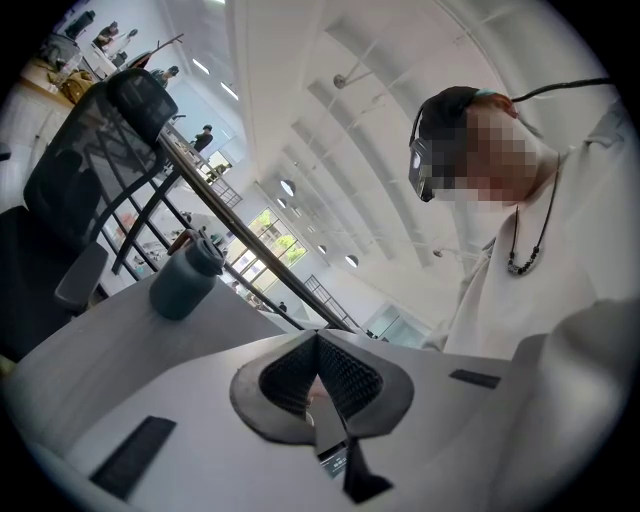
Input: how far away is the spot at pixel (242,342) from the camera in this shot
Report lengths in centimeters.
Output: 42.3 cm.
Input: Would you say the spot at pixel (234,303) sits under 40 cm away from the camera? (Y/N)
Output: N.
